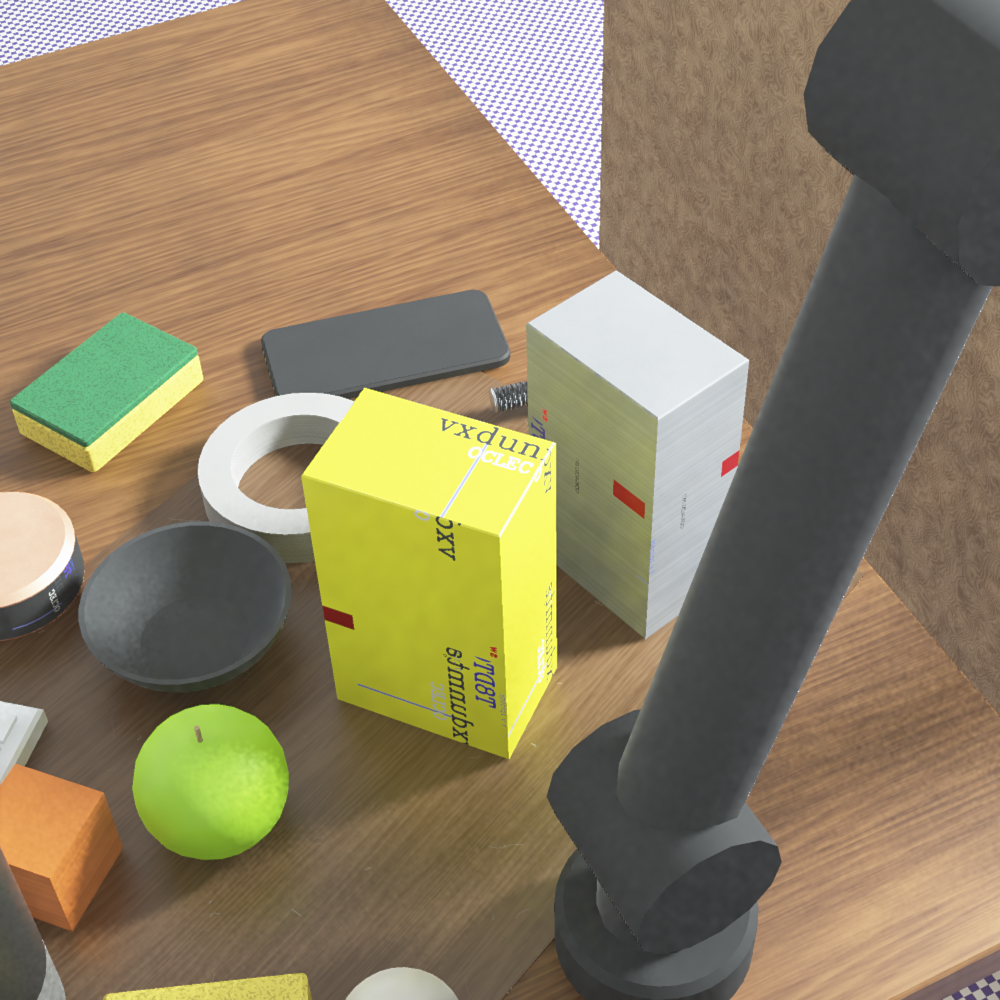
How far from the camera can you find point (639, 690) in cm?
87.4

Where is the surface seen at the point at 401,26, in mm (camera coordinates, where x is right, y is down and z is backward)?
(-77, -371, -1323)

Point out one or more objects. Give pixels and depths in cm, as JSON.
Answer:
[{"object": "sponge", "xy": [107, 391], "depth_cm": 100.3}]

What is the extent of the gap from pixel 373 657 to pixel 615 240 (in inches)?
37.07

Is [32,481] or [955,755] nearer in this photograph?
[955,755]

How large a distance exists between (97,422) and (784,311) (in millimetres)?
655

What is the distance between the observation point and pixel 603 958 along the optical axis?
2.405ft

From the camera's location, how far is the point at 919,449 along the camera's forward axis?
1.299 metres

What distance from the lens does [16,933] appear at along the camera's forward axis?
69.1 cm

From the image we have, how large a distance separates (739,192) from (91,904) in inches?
34.07

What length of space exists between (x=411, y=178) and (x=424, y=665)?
479mm

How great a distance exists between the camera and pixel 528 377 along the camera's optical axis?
852 millimetres

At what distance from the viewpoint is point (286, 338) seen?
1.059m

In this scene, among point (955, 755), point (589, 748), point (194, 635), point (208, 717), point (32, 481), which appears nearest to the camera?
point (589, 748)

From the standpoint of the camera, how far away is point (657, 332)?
32.23 inches

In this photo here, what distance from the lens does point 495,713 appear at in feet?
2.698

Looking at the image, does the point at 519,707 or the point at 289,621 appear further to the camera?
the point at 289,621

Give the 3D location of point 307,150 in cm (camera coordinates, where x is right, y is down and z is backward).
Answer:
(-13.8, -25.1, -121.2)
